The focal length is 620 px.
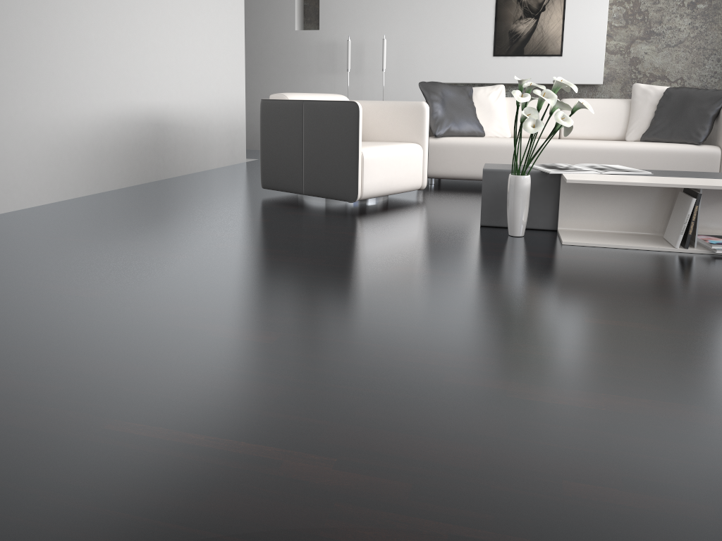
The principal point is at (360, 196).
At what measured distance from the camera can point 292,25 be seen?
24.9 feet

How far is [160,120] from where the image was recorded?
16.2 ft

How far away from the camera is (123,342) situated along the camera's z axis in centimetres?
171

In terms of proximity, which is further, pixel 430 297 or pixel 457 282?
pixel 457 282

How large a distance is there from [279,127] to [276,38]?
3.90 meters

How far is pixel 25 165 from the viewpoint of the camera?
365 centimetres

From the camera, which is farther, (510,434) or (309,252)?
(309,252)

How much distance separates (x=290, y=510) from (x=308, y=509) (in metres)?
0.03

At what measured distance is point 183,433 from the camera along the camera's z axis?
4.12 ft

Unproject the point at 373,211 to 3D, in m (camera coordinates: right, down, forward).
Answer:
(0.07, 0.09, 3.75)

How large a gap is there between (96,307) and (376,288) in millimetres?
938

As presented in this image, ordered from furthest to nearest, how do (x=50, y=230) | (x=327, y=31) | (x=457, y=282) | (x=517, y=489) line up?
1. (x=327, y=31)
2. (x=50, y=230)
3. (x=457, y=282)
4. (x=517, y=489)

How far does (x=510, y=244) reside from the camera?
116 inches

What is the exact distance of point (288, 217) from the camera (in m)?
3.53

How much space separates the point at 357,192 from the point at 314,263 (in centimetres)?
123

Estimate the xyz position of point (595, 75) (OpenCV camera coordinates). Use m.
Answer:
(2.55, -1.32, 6.76)

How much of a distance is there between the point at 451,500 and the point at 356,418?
1.04ft

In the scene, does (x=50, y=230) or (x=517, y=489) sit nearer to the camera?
(x=517, y=489)

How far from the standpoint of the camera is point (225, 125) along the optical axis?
5.99 m

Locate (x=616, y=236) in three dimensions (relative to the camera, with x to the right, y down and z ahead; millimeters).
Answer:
(1274, 201, 3094)

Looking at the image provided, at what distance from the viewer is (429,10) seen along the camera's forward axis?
23.4 ft

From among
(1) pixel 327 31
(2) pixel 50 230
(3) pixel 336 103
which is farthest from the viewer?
(1) pixel 327 31

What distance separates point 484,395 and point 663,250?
5.97 ft
